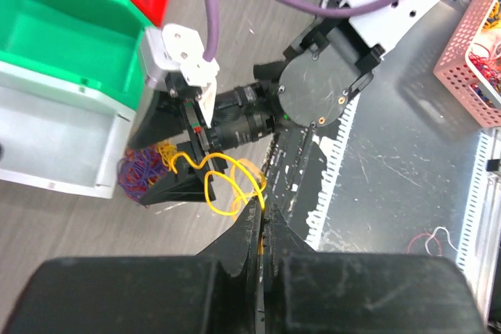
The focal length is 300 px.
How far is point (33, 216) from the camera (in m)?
0.379
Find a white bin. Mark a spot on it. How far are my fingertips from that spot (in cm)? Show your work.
Where the fingertips would meet: at (260, 205), depth ~ 14.9 cm
White bin: at (59, 125), depth ~ 39.5 cm
Forward = object depth - fingertip depth = 39.5 - 14.9 = 24.6 cm
Right of the fingertips ~ -27.0 cm
Down from the fingertips ~ -7.5 cm
Straight-line distance = sqrt(forward**2 + right**2 + down**2) = sqrt(24.6**2 + (-27.0)**2 + (-7.5)**2) = 37.3 cm
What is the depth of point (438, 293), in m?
0.032
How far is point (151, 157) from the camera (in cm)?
38.4
